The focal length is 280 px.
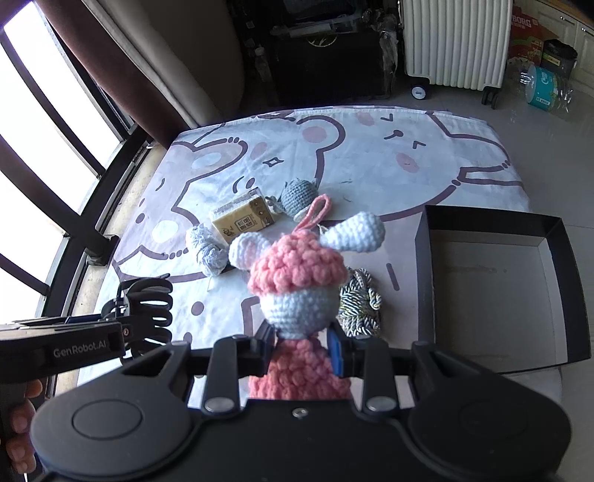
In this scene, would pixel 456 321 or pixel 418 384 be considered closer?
pixel 418 384

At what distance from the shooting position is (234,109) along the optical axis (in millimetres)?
788

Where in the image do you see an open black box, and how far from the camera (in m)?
[494, 293], 0.274 m

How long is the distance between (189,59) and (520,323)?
2.517ft

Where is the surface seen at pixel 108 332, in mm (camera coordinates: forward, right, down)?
(116, -102, 39)

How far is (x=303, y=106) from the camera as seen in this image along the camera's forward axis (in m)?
0.80

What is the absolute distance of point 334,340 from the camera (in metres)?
0.11

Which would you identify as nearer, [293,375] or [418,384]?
[418,384]

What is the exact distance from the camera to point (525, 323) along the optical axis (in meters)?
0.25

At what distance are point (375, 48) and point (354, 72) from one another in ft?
0.34

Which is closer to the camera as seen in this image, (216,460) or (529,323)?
(216,460)

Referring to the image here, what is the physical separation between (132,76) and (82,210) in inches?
12.10

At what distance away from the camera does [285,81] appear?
732 millimetres

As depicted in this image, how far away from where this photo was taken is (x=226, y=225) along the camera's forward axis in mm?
354

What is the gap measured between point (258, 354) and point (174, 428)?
0.05 m

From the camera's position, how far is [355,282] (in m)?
0.29

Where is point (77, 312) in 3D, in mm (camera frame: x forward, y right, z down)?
(475, -520, 128)

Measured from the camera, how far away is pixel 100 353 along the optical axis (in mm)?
106
